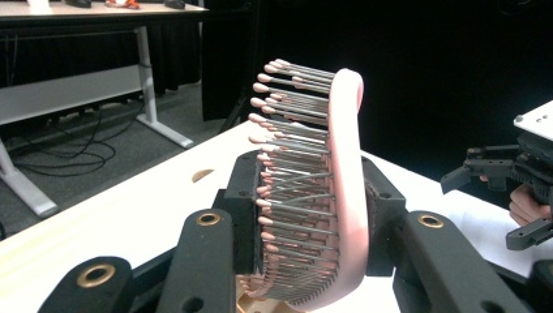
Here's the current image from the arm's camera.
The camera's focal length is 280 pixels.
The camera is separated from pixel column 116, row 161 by 148.3 cm.
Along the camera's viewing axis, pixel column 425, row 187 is 48.4 cm out.
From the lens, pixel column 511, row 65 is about 100.2 cm away.
